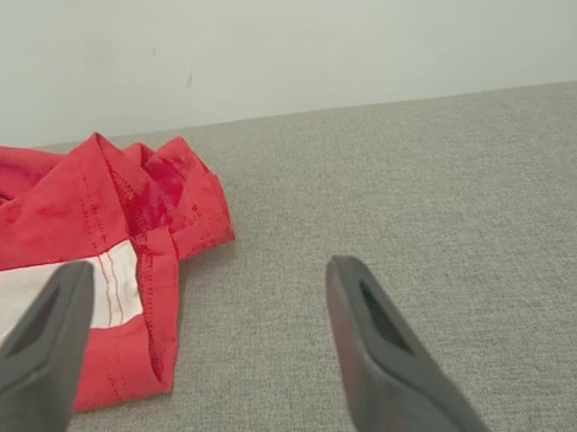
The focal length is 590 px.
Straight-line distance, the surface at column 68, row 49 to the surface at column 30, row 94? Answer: 3.0 in
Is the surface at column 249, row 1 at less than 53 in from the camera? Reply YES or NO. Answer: YES
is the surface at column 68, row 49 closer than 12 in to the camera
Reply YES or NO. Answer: NO
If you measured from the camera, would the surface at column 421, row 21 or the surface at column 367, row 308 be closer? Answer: the surface at column 367, row 308
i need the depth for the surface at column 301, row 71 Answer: 26.3 in
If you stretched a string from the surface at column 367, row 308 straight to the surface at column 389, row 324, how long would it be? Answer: 0.2 in
